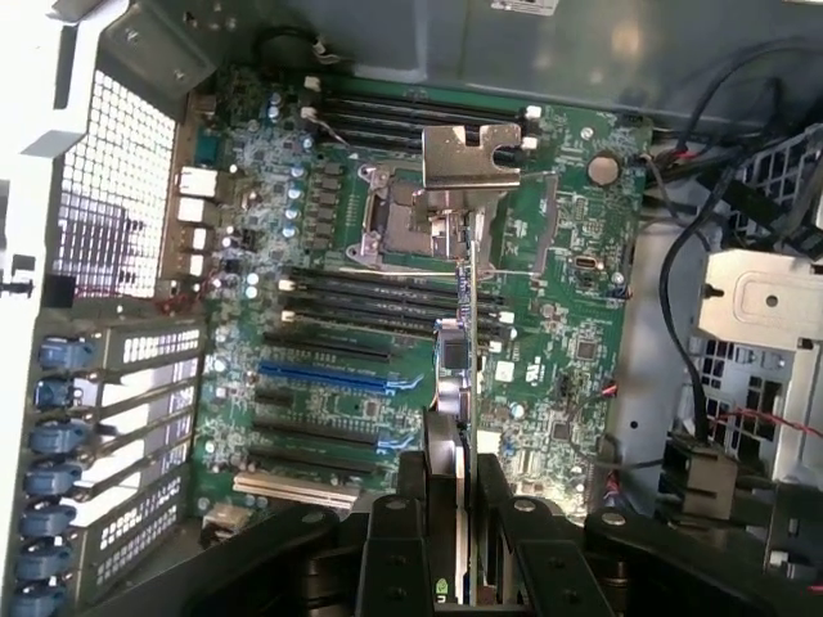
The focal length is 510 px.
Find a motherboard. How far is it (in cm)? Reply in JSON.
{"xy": [332, 288], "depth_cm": 34.7}
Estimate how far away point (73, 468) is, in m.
0.243
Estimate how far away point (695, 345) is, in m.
0.349
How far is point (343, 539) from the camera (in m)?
0.102
